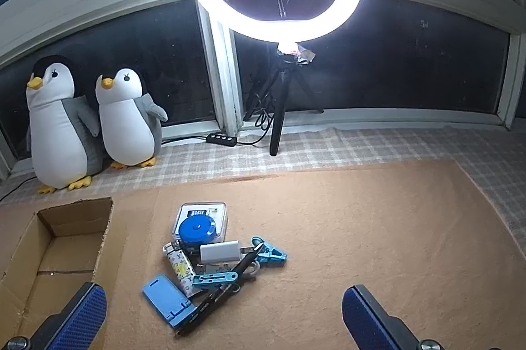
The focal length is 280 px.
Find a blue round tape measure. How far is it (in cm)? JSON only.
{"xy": [197, 230], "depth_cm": 36.0}
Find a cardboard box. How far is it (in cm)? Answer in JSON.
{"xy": [71, 244], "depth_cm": 41.7}
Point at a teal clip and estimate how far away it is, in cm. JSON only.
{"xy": [202, 281], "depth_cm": 31.8}
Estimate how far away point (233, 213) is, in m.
0.429
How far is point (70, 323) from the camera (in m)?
0.079
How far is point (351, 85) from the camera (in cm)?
56.7
